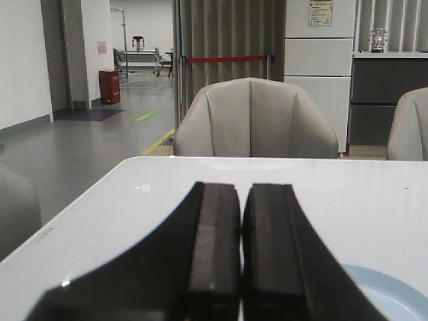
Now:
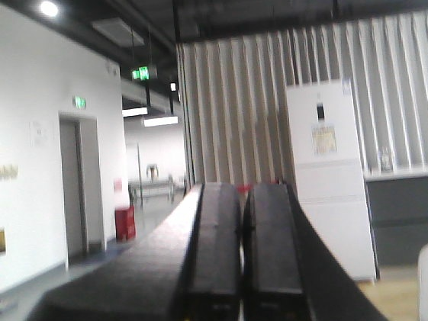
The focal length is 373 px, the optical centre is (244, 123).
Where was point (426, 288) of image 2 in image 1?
[400, 124]
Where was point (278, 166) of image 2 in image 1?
[268, 39]
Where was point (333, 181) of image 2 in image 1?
[322, 55]
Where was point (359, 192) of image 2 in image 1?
[345, 71]
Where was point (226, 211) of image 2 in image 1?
on the gripper
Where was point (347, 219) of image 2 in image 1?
[329, 95]
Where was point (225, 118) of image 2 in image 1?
out of view
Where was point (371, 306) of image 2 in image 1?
on the gripper
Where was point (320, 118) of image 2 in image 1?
out of view
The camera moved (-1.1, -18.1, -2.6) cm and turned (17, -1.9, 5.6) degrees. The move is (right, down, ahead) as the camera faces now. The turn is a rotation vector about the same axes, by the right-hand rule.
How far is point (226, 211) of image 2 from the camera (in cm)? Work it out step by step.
Same point in image 1: it moves with the camera, so can't triangulate
Depth ≈ 9.5 cm
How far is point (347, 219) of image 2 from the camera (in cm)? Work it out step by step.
Same point in image 1: (329, 95)
Lens distortion: small
Without the rotation = (329, 95) rotated by (-17, 1.9, -5.6) degrees = (346, 198)
Disparity in y = 198 - 219 = -21 px
Pixels from centre = 198 - 123 = 75 px
Depth = (focal length * move down - pixels from centre * move ahead) / disparity = (373 * (-18.1) - 75 * (-2.6)) / (-21) = (-6751.3 - (-195)) / (-21) = -6556.3 / (-21) = 312.2 cm
